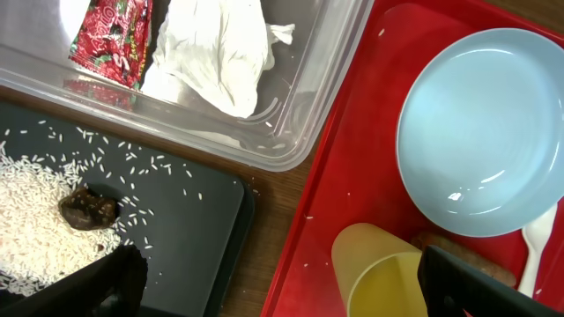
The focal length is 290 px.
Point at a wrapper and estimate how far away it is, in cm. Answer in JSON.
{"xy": [111, 35], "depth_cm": 21.9}
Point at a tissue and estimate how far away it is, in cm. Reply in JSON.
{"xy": [216, 53], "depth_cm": 22.0}
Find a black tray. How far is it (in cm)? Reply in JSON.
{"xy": [184, 238], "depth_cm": 26.1}
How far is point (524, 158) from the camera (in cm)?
27.1
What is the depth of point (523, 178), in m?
0.274
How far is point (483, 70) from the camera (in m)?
0.258
